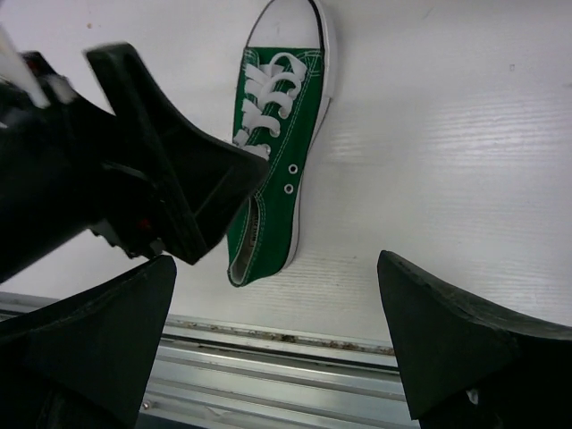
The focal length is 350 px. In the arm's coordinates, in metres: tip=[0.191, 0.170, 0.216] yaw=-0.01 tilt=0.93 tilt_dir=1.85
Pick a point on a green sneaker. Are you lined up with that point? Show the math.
Green sneaker: at (284, 91)
Going straight down, the gripper lands at: (355, 237)
Error right in the picture ≈ -0.048 m
Error up in the picture ≈ 0.124 m
Picture right, in the arm's axes = (cos(yaw), sin(yaw)) = (cos(-0.01), sin(-0.01)) = (1.000, -0.010)
Picture up, in the arm's axes = (-sin(yaw), cos(yaw)) = (0.010, 1.000)
Move = error right × picture right + error up × picture up = -0.048 × (1.000, -0.010) + 0.124 × (0.010, 1.000) = (-0.047, 0.124) m
New position = tip + move = (0.191, 0.170) + (-0.047, 0.124) = (0.144, 0.294) m
Distance to move = √((-0.047)² + 0.124²) = 0.133 m
Lined up (within 0.02 m)? 0.133 ≥ 0.02, so no
